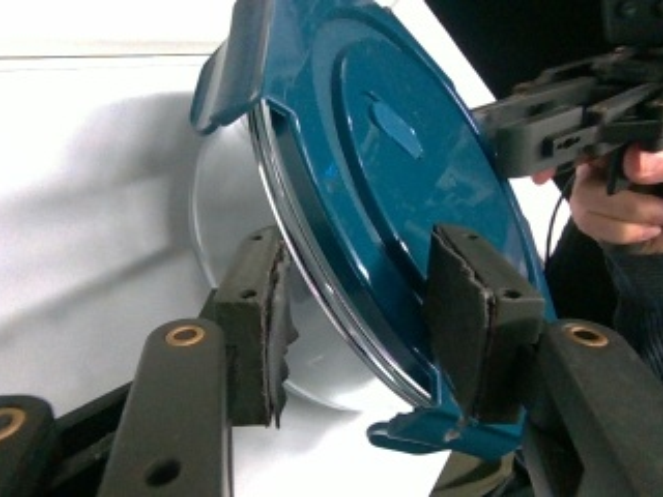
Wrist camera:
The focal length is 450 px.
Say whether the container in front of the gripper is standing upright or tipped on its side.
It is tipped at an angle, onto its side.
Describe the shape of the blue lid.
Round, with tabs at the edge.
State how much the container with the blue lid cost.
Can't tell from the photo.
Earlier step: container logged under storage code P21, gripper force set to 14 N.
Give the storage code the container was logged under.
P21
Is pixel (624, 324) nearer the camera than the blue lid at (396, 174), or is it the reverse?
Going with the blue lid at (396, 174).
